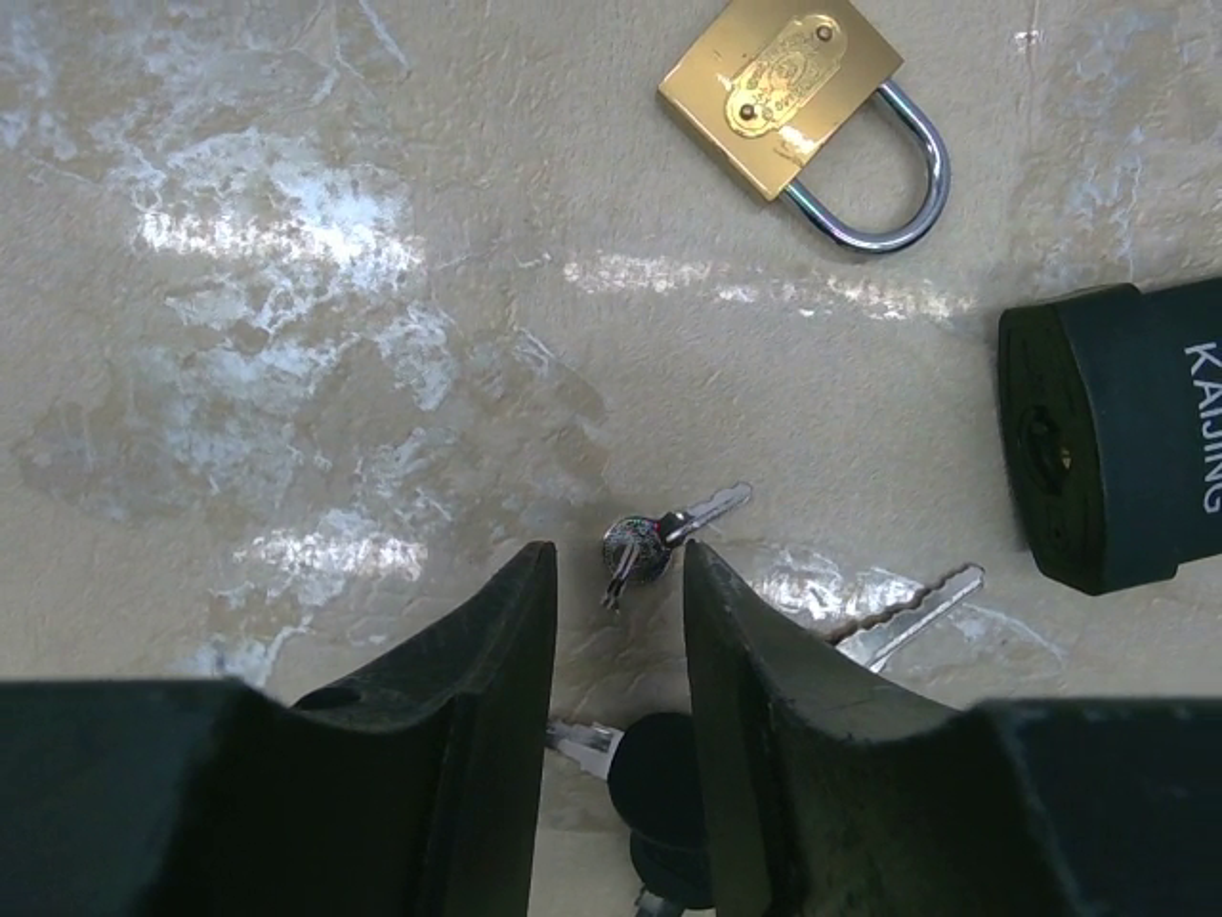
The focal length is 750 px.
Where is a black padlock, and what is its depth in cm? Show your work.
Pixel: (1110, 371)
Opposite edges: (1110, 287), (1110, 591)
Size in the image = 591 − 287 = 304 px
Physical size ≈ 5.6 cm
Depth = focal length × physical size ÷ size in the image = 750 × 5.6 ÷ 304 = 13.8 cm
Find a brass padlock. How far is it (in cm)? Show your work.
Pixel: (778, 71)
Opposite edges: (757, 190), (893, 50)
Size in the image = √((893 − 757)² + (190 − 50)²) = 195 px
Physical size ≈ 3.6 cm
Depth = focal length × physical size ÷ size in the image = 750 × 3.6 ÷ 195 = 13.8 cm
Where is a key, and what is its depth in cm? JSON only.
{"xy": [881, 635], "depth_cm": 16.5}
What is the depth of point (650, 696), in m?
0.169
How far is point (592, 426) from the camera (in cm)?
16.0
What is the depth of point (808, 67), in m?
0.140
